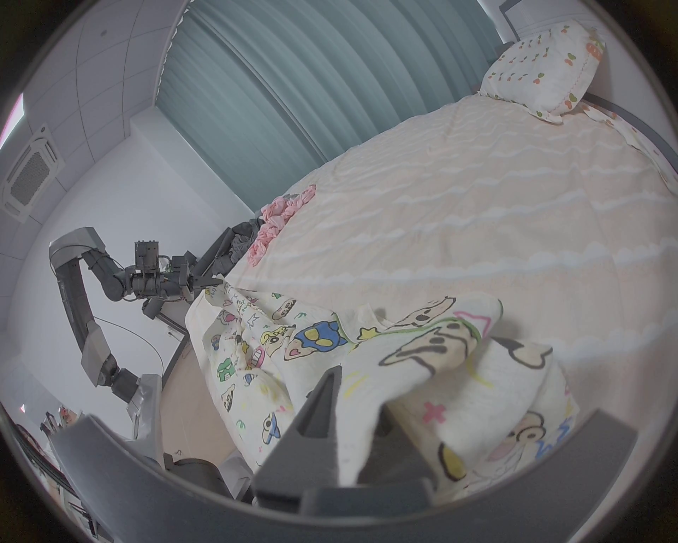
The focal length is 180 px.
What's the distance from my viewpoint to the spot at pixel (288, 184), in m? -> 1.903 meters
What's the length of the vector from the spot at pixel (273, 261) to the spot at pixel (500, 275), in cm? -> 46.8 centimeters
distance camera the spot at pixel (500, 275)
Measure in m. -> 0.127 meters
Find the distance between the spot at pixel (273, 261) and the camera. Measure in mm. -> 471 millimeters
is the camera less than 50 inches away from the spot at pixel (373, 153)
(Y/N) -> Y
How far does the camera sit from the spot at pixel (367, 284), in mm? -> 223 millimeters
